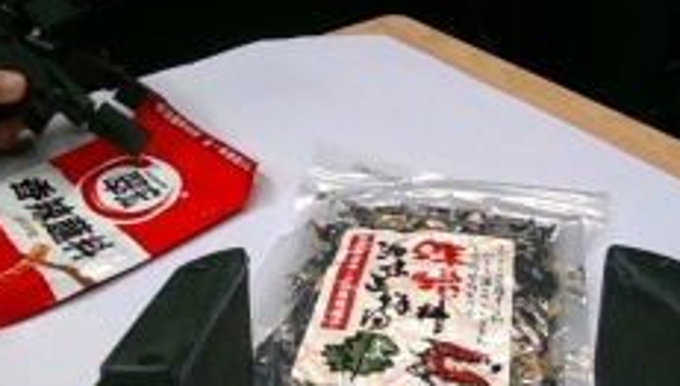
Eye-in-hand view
> is the camera less than 9 in away from the spot at pixel [569, 134]
no
> In this photo, does the spot at pixel [460, 142] lie less than 9 in from the point the shot was taken from?
no
> How far would I have to move to get from the spot at pixel [652, 92] to the spot at pixel [319, 195] in a straight line? Tell me briefly.
Somewhere around 56.4 in.
> At what distance from the camera does the spot at pixel [607, 231] appear? Tell me briefly.
Somewhere near 15.2 in.
